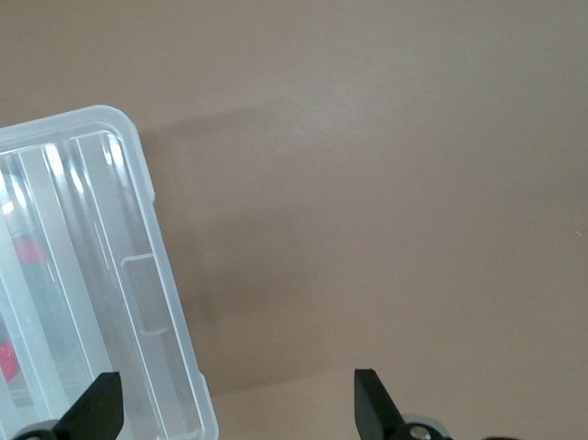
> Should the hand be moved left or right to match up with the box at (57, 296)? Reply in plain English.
Horizontally, the box is offset from the gripper to the left.
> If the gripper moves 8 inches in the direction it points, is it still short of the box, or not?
yes
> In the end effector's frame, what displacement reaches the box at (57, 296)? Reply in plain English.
Measured from the fingertips in gripper coordinates, the box at (57, 296) lies 10.0 inches left, 2.4 inches down and 13.4 inches forward.
